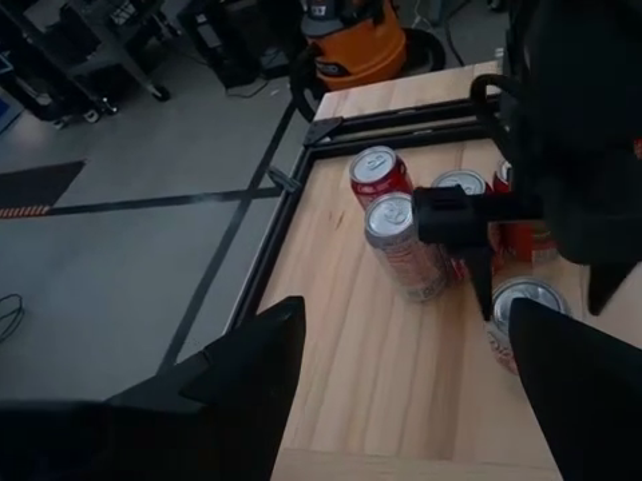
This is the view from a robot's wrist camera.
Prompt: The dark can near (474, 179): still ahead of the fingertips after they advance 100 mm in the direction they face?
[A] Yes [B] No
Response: [A]

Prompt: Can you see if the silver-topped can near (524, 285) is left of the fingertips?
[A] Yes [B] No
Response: [B]

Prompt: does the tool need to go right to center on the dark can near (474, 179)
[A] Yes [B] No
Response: [A]

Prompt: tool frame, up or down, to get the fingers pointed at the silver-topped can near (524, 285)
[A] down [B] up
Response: [A]

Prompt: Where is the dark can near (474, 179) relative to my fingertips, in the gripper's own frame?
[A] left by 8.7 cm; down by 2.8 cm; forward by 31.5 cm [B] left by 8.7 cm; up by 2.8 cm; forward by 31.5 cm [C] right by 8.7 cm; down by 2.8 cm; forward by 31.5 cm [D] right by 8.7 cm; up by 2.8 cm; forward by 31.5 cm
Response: [C]

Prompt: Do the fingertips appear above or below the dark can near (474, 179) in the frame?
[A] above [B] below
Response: [B]

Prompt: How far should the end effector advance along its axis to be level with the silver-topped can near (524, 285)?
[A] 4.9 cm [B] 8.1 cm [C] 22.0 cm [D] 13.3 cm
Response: [C]

